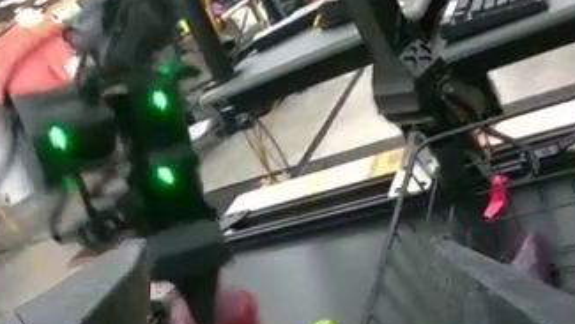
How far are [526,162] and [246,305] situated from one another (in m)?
0.338

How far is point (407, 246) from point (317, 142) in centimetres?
298.8

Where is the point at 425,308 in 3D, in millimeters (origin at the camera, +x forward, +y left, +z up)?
(526, -122, -132)

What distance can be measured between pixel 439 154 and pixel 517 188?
8.7 cm

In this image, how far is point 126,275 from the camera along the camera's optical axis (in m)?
0.087

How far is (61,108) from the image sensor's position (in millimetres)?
404

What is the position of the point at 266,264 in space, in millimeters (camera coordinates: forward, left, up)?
(735, 29, -131)

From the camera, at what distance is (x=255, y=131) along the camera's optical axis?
4.247 feet

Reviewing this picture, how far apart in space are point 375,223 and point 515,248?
0.223 metres

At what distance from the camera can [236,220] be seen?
0.869 m

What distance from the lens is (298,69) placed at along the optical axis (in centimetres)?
106.3

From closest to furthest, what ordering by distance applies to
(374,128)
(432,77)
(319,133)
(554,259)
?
(554,259)
(432,77)
(374,128)
(319,133)

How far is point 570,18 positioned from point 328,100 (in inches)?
133.50

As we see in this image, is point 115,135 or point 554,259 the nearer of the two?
point 115,135

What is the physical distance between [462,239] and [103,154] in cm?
36.2

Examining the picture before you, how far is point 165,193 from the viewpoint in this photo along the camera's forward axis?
17.65 inches

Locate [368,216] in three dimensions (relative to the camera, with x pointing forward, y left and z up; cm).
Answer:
(71.8, -9.8, -6.8)

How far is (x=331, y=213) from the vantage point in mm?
747

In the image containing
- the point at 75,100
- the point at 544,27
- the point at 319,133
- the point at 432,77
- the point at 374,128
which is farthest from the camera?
the point at 319,133

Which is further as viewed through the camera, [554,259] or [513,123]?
[513,123]

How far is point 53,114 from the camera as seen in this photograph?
0.400 metres

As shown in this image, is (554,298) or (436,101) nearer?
(554,298)

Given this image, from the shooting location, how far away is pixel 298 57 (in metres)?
1.078
